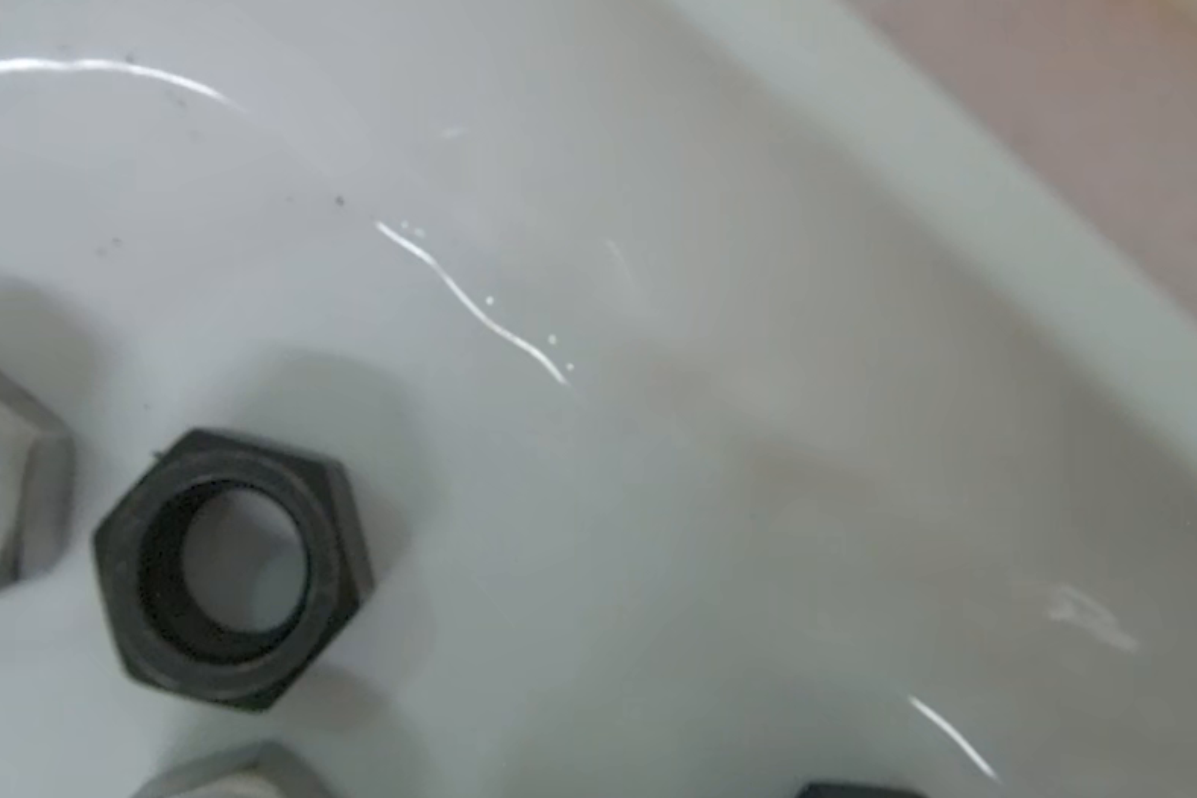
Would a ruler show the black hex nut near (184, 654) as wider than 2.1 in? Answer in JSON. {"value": false}
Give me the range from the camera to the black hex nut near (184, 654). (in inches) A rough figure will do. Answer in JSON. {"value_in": 4}
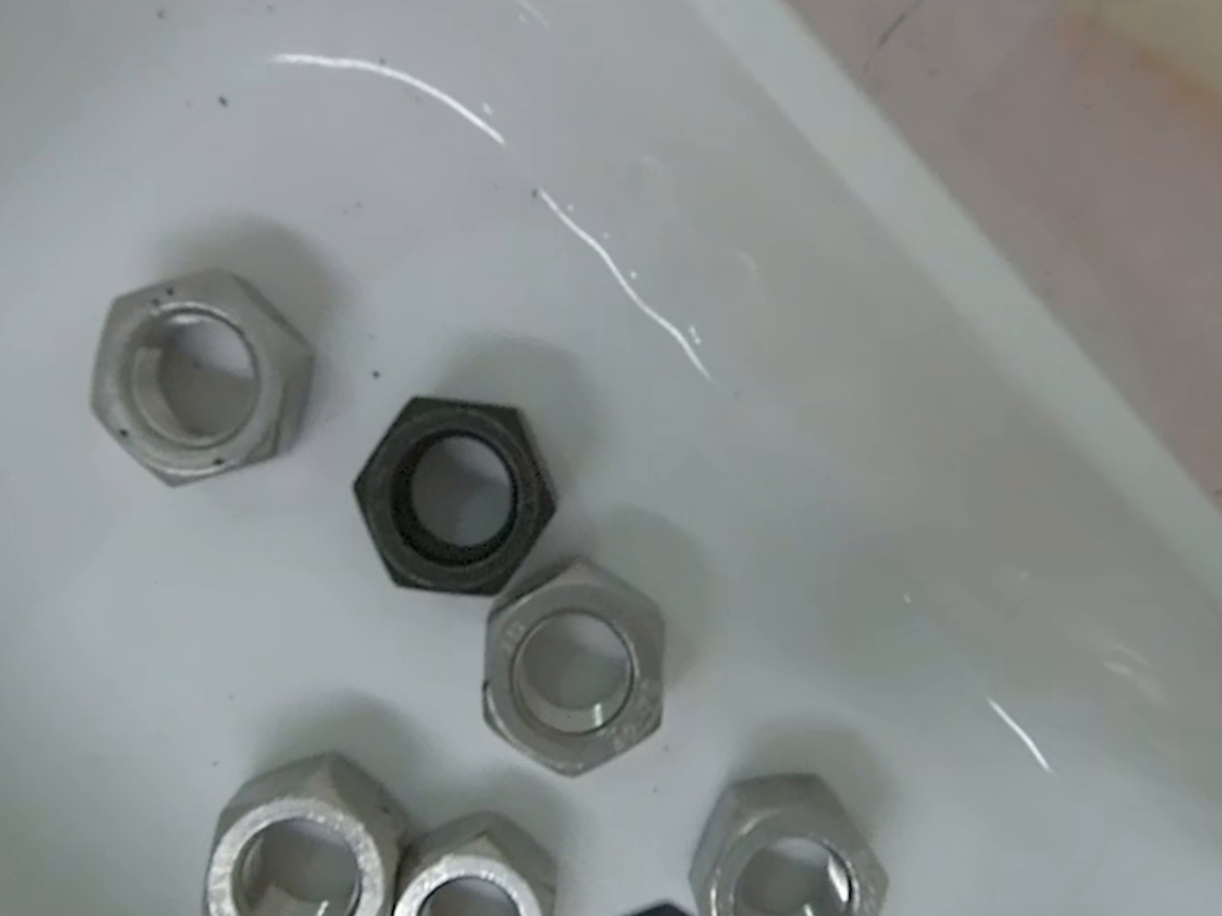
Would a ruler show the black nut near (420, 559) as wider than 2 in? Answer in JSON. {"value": false}
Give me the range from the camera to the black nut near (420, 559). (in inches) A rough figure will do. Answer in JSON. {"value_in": 5}
